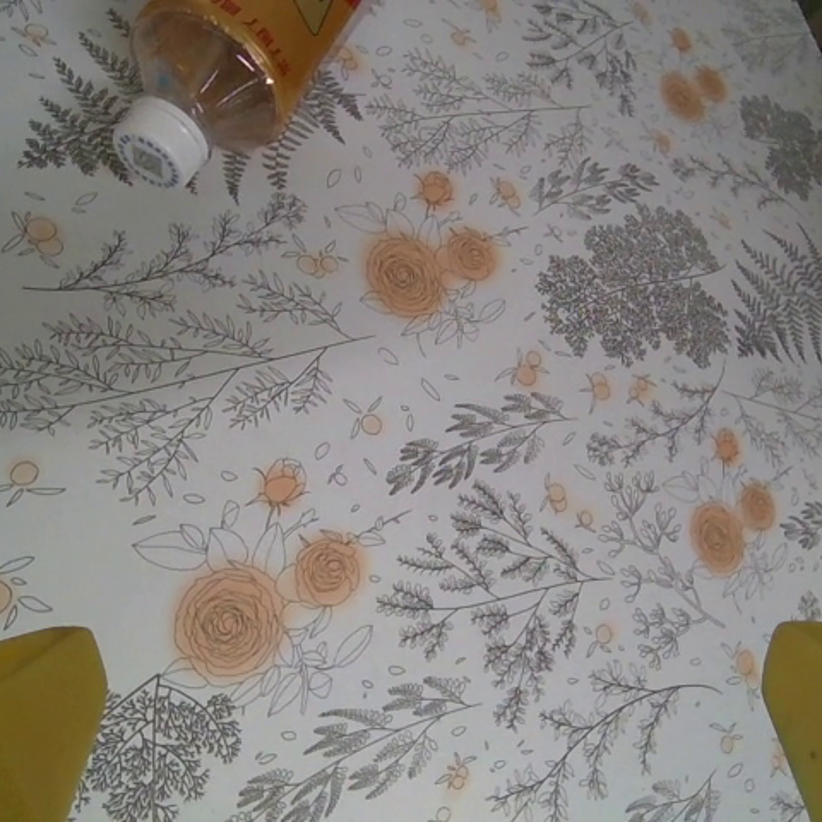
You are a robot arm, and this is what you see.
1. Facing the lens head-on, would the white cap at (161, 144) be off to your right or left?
right
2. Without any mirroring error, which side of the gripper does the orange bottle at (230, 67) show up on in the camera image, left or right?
left
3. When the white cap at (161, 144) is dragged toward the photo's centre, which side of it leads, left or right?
right
